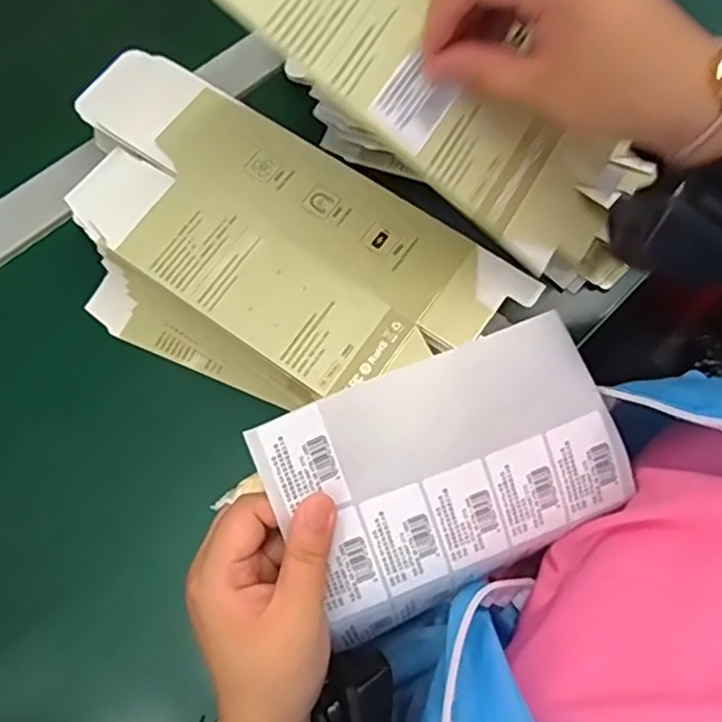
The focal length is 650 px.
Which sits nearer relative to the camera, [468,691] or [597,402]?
[468,691]

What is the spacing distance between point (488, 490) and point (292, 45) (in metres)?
0.218

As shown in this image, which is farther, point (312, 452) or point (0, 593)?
point (0, 593)

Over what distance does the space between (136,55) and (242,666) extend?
0.366 metres

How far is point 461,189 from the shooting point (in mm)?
302

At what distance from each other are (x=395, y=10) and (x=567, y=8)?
0.082 meters

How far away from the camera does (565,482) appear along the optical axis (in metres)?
0.314

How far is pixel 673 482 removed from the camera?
28.5 centimetres

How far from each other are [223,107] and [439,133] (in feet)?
0.533

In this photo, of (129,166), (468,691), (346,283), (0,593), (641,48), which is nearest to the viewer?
(641,48)

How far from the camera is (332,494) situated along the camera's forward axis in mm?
301

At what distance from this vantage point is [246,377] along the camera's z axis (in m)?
0.389

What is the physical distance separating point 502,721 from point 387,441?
122 mm

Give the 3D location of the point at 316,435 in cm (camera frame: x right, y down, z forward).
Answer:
(-2.0, 3.4, 29.5)

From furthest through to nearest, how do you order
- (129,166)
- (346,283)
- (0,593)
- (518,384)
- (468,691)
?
1. (0,593)
2. (129,166)
3. (346,283)
4. (518,384)
5. (468,691)

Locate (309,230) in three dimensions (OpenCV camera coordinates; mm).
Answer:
(-29, -72, 358)

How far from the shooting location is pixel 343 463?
0.301 meters

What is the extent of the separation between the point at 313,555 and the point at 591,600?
0.408 feet

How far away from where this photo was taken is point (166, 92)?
0.395m

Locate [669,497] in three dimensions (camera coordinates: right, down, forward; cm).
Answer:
(13.5, 6.0, 28.3)

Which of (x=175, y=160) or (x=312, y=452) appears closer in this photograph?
(x=312, y=452)

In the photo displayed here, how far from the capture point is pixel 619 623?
267 mm

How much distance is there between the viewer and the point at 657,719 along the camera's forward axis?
0.229 m
